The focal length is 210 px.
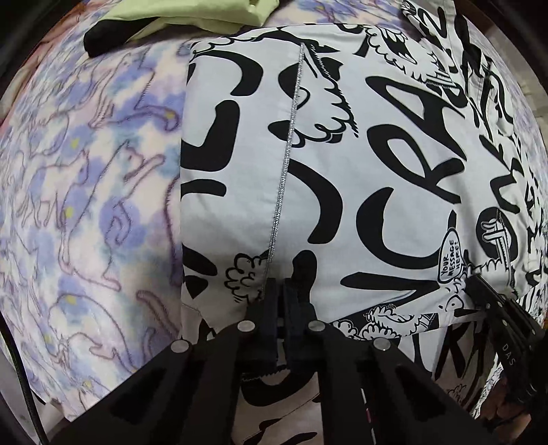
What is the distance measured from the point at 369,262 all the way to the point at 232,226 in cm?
8.6

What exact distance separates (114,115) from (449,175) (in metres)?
0.29

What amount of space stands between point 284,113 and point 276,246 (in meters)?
0.08

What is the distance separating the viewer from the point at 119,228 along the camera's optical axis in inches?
5.08

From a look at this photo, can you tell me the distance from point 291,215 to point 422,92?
0.546 ft

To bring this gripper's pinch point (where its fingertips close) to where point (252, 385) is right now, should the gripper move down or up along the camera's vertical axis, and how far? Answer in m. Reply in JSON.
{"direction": "down", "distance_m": 0.074}

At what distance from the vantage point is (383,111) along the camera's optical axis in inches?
4.49

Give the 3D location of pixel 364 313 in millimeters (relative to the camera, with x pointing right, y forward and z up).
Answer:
(61, 125, -54)

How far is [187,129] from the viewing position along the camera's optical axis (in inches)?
4.34

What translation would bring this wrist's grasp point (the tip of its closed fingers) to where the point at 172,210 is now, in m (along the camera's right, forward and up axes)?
(-0.069, 0.004, 0.050)

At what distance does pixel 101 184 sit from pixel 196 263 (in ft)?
0.37

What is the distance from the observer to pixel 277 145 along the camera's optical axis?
0.359ft

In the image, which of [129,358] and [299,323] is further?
[129,358]

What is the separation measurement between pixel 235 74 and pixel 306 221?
106 millimetres

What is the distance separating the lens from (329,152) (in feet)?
0.37

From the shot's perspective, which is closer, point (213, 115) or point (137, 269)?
point (213, 115)

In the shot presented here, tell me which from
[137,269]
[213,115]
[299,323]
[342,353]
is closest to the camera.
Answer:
[342,353]

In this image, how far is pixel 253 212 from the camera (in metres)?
0.11

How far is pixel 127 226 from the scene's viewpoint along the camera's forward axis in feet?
0.43

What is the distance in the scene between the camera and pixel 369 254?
122mm

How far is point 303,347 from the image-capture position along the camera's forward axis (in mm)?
70

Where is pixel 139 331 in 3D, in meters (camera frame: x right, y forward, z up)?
(-0.103, 0.126, -0.077)

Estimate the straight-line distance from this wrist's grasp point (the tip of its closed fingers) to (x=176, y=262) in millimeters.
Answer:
68

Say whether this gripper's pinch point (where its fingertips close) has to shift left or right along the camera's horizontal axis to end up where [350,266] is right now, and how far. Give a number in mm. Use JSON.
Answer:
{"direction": "right", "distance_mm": 47}

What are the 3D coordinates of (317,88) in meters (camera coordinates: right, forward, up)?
(0.028, 0.110, 0.092)

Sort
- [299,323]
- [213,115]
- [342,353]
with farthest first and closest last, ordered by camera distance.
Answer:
[213,115] > [299,323] > [342,353]
